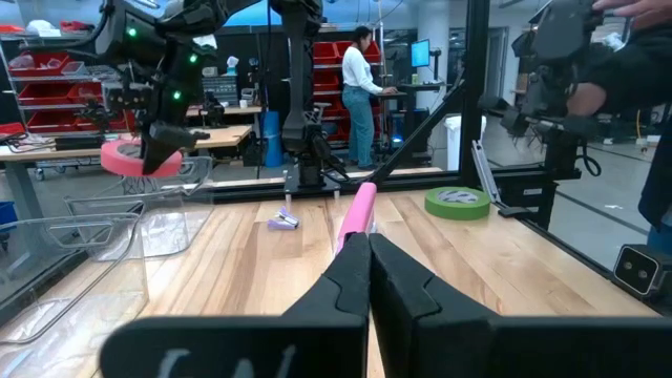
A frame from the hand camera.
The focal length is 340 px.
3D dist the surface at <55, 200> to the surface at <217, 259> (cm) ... 358.4
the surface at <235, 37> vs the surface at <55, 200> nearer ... surface at <55, 200>
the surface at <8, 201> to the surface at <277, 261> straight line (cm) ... 349.8
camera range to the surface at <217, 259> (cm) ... 51.4
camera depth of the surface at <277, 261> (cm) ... 49.9
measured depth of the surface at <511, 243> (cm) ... 52.4
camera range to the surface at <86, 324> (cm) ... 38.3
